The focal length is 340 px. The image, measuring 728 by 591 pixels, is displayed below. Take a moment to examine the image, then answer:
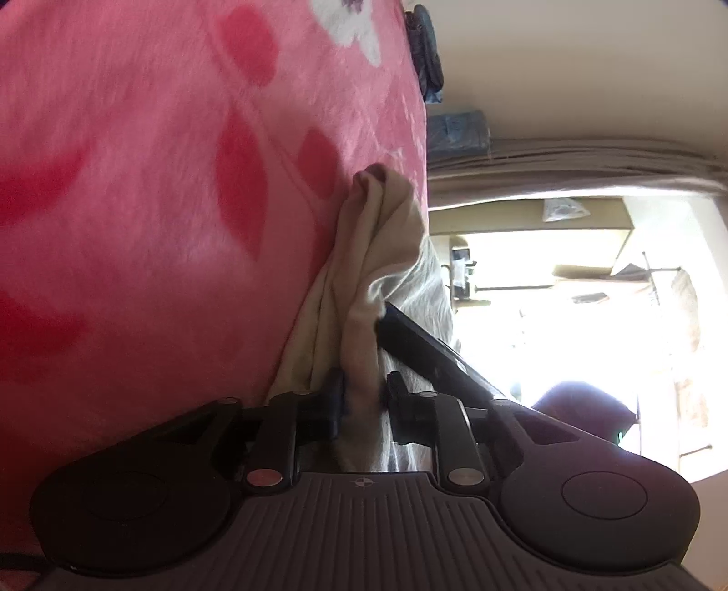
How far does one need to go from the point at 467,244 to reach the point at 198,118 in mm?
2017

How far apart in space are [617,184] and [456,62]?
3.325ft

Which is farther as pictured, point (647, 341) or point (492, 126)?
point (647, 341)

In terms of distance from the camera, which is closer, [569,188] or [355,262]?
[355,262]

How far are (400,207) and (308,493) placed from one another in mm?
173

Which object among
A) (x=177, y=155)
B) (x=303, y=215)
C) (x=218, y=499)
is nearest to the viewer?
(x=218, y=499)

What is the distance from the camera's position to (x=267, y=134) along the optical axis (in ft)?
0.407

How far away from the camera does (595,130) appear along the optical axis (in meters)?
1.416

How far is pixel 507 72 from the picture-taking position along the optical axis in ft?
4.197

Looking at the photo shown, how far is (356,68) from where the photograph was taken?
9.18 inches

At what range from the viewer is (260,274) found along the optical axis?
4.86 inches

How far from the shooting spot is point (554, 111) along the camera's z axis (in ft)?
4.589

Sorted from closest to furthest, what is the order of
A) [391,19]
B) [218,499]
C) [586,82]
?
[218,499] → [391,19] → [586,82]

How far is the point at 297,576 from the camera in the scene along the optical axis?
0.121 ft

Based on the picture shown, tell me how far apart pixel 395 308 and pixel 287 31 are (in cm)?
16.2

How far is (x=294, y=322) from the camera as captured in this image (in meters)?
0.148

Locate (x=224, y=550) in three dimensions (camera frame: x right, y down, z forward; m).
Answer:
(-0.022, 0.039, 0.039)

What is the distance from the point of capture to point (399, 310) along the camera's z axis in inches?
7.49

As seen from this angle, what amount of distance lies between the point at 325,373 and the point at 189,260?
0.259 ft

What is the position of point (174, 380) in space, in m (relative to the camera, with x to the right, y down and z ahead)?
(-0.052, 0.022, 0.082)

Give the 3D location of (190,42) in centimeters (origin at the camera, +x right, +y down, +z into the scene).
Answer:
(-5.4, -8.0, 7.2)

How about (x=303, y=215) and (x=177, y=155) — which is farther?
(x=303, y=215)

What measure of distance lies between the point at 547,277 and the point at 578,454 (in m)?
2.428
